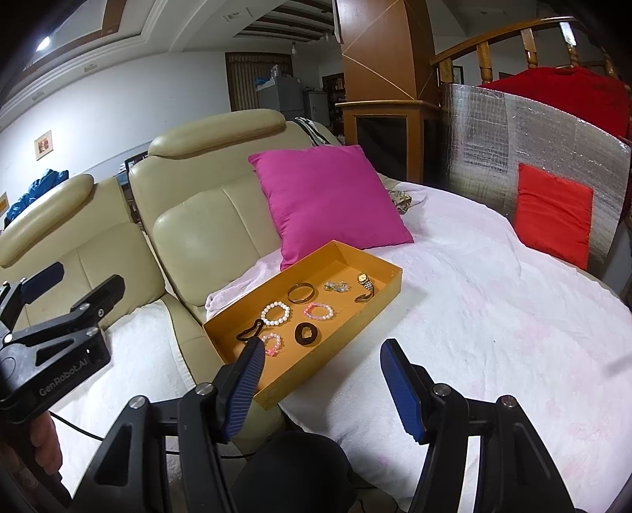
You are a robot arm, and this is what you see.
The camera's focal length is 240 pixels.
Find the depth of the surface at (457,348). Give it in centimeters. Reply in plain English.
36.8 cm, roughly.
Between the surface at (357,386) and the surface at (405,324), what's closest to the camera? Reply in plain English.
The surface at (357,386) is nearer the lens.
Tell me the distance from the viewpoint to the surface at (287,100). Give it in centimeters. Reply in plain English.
Somewhere near 355.5 cm.
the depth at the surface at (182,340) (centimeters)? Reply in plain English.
It's about 46.4 cm away.
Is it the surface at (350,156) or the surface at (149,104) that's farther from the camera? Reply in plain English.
The farther one is the surface at (149,104).
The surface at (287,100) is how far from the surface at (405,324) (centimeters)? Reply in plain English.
Best guess: 463.6 cm.
